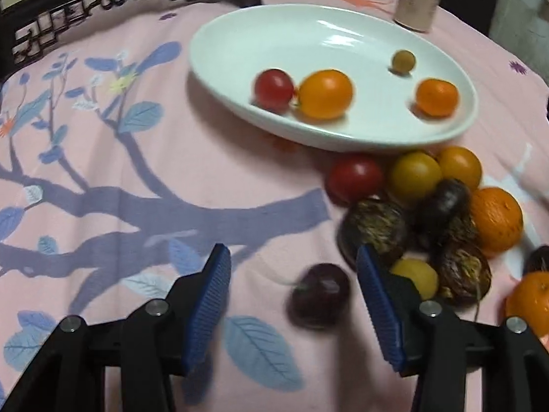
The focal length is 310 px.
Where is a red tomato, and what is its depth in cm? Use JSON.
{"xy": [274, 89], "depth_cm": 19.9}
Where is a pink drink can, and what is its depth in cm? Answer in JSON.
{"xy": [417, 2], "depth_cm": 37.8}
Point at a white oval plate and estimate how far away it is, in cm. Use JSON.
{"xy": [327, 38], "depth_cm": 32.2}
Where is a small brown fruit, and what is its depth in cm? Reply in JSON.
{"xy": [404, 61], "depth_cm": 27.6}
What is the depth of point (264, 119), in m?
0.17
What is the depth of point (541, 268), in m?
0.14
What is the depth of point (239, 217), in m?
0.17
